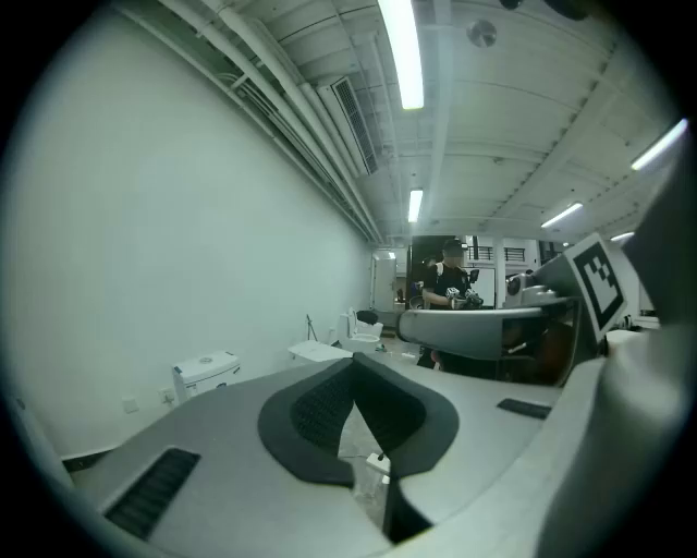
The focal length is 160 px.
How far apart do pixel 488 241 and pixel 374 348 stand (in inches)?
166.94

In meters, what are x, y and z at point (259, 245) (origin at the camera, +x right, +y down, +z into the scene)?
(-0.803, -0.277, 1.331)

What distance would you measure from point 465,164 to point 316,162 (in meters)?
2.095

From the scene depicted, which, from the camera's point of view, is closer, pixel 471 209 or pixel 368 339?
pixel 368 339

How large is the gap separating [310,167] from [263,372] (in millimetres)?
2369

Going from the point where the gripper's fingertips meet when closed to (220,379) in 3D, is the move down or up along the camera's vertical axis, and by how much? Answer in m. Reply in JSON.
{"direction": "down", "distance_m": 0.441}

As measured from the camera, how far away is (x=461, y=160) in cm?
177.9

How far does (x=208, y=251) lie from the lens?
896 millimetres

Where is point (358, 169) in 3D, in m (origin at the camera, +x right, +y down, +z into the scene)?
(0.104, -1.428, 1.955)

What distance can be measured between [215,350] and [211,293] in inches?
16.02

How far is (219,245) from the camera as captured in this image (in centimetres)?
96.9

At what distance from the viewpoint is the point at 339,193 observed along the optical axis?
2.528 metres

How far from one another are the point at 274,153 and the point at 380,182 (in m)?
1.788

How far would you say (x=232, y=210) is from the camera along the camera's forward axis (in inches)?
40.77

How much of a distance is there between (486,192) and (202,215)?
3919 mm

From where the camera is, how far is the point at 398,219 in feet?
12.778

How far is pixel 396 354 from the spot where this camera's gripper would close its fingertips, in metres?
2.895

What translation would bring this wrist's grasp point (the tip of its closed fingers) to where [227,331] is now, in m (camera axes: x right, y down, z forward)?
(-0.929, 0.355, 0.915)

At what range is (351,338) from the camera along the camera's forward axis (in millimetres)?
2277

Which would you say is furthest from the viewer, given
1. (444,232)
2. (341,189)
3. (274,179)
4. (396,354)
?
(444,232)

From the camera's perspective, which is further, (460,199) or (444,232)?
(444,232)

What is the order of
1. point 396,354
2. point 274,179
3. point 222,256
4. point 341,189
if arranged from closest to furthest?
1. point 222,256
2. point 274,179
3. point 341,189
4. point 396,354

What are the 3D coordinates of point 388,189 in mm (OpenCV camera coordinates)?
(673, -1594, 2735)

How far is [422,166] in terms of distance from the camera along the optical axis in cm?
202.7

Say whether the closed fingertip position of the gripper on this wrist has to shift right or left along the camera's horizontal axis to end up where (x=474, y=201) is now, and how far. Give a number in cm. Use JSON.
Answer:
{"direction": "right", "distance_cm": 244.8}

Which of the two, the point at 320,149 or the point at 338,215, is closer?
the point at 320,149

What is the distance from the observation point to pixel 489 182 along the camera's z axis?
2.039m
